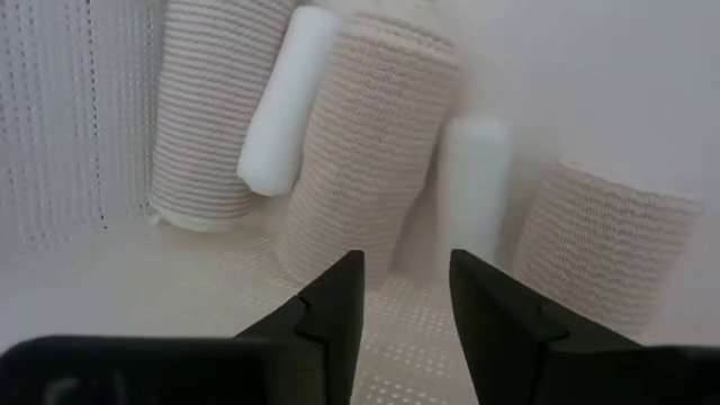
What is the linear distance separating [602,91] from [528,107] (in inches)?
1.12

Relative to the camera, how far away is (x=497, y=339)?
0.072 m

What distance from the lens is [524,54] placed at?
15.8 centimetres

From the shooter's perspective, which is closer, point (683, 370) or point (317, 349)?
point (683, 370)

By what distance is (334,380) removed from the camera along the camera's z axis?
6.9 cm

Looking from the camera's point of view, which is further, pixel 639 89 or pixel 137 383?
pixel 639 89

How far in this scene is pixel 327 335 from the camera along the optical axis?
6.3 centimetres

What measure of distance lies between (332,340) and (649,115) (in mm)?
157

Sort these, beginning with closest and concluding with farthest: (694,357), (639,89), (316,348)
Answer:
(694,357) → (316,348) → (639,89)

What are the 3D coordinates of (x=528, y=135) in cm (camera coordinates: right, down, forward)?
(7.5, -3.2, 16.4)

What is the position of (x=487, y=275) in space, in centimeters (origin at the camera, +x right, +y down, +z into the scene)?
(2.9, 1.6, 8.6)

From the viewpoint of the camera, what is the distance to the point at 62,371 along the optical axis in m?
0.036

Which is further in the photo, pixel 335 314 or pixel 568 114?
pixel 568 114

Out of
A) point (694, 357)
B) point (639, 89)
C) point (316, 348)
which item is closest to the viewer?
point (694, 357)

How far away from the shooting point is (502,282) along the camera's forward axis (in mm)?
81

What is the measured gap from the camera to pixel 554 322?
0.208ft

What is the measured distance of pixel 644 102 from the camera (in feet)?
0.475

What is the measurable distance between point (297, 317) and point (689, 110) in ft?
0.551

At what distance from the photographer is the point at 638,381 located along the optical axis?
0.038 m

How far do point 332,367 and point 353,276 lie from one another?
2.5cm

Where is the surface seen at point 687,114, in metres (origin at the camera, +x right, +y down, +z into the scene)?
(0.127, -0.036, 0.141)
